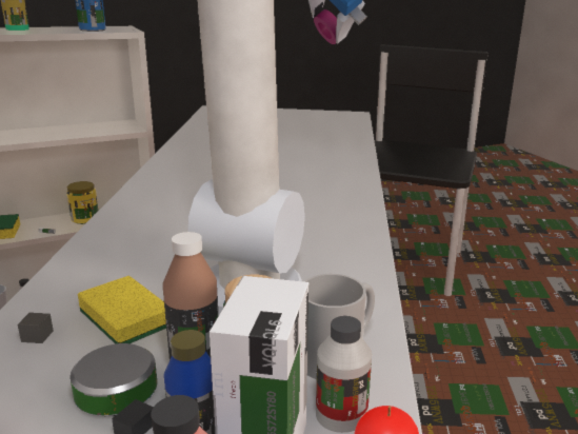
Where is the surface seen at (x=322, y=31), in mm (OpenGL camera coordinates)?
(56, 305, -968)

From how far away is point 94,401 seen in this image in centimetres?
61.7

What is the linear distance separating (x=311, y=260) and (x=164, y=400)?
551 millimetres

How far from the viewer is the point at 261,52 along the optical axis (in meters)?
0.655

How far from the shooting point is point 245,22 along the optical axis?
0.633 metres

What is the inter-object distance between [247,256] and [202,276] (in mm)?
124

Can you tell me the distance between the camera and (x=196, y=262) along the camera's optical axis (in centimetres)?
62.1

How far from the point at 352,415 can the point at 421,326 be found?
1.484 meters

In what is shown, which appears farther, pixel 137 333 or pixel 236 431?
pixel 137 333

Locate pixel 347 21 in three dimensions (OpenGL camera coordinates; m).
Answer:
(0.086, 0.285, -0.860)

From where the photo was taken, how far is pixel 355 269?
91.5 cm

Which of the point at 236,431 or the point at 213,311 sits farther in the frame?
the point at 213,311

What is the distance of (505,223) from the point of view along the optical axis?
2805mm

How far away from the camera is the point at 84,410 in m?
0.627

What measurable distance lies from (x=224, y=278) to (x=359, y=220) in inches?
14.85

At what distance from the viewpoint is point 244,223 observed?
0.728 metres
